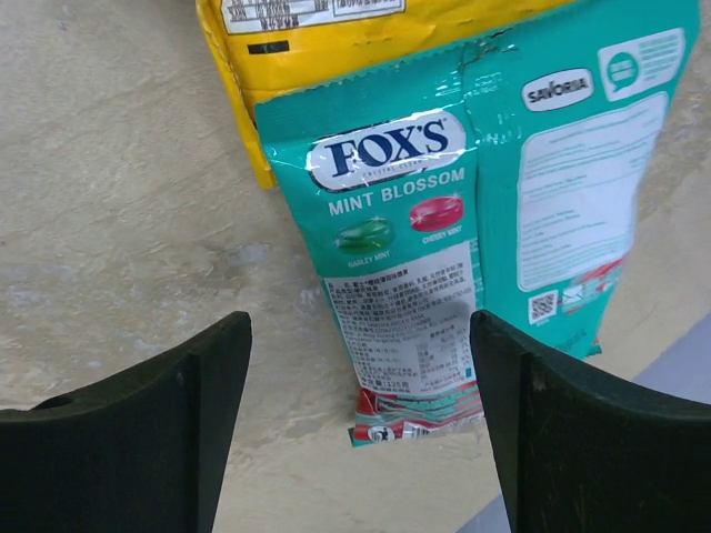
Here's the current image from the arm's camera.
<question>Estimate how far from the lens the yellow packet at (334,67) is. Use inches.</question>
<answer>Approx. 4.2 inches.</answer>
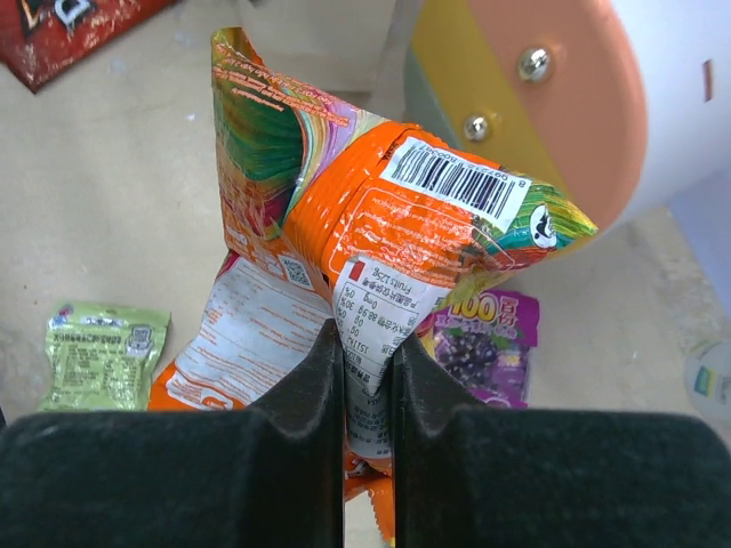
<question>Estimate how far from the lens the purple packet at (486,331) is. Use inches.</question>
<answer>Approx. 15.2 inches.</answer>
